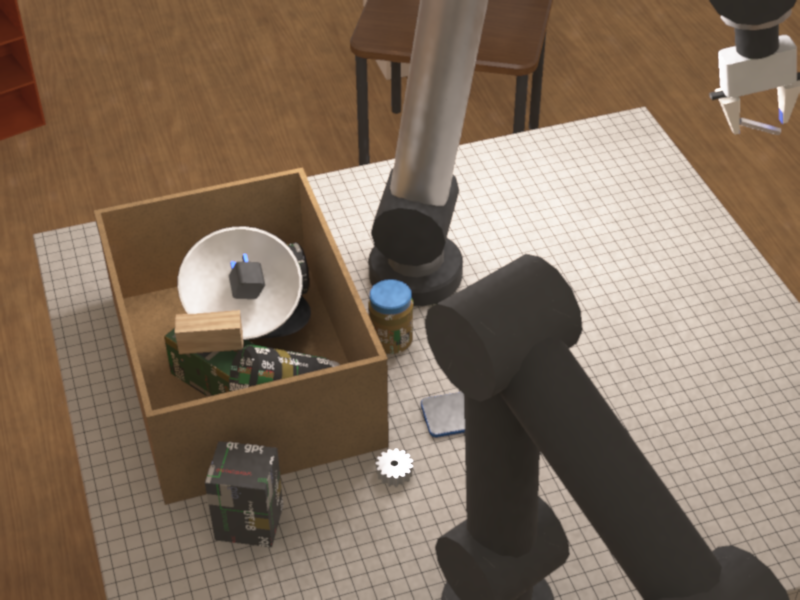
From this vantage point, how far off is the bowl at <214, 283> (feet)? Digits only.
6.1
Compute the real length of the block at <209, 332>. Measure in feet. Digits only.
0.3
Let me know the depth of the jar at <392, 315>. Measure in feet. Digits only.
6.0
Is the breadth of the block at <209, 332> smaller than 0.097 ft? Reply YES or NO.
NO
